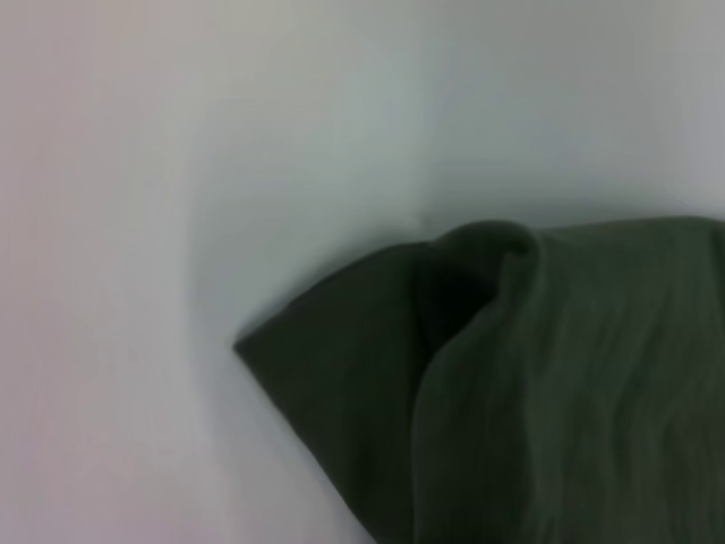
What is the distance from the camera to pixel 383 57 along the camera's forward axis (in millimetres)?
219

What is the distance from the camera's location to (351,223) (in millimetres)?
208

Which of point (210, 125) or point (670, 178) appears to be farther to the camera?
point (670, 178)

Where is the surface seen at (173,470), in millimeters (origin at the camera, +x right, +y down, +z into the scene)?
(-46, 50, 178)

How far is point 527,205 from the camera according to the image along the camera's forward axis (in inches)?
9.29

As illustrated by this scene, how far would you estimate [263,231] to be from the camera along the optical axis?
19.5 centimetres

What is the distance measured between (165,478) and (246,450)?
0.02 m

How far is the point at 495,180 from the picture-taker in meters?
0.23

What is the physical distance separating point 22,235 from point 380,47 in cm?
11.9

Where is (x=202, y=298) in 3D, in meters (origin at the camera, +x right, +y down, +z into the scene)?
(-0.041, 0.006, 0.186)

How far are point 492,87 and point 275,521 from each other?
0.508 feet

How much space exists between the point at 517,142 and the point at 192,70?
0.364 feet

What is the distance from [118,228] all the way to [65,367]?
37mm

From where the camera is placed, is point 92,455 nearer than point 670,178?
Yes

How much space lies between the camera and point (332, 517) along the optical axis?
0.20 metres

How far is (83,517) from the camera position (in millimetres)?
168

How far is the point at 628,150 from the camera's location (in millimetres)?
258

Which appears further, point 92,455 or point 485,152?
point 485,152

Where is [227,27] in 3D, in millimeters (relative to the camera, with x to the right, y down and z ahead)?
(-36, -71, 198)

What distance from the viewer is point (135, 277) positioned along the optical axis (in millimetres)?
179
